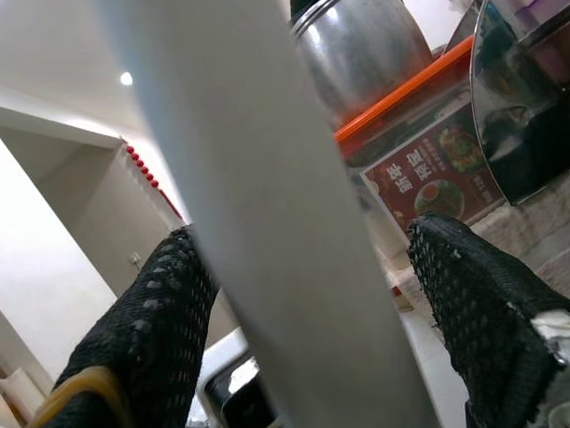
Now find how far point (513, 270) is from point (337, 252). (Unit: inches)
roughly 1.3 inches
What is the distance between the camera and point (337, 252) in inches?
Looks like 3.1 inches.
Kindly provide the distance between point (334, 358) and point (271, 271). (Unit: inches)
About 0.8 inches apart.
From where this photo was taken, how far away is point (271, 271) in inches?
3.0 inches, roughly.
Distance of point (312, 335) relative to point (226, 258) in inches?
It's about 0.9 inches.
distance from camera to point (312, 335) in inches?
Around 3.0 inches.
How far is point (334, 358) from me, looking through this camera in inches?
Depth: 3.0 inches.
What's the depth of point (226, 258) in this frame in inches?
Somewhere near 3.1 inches.
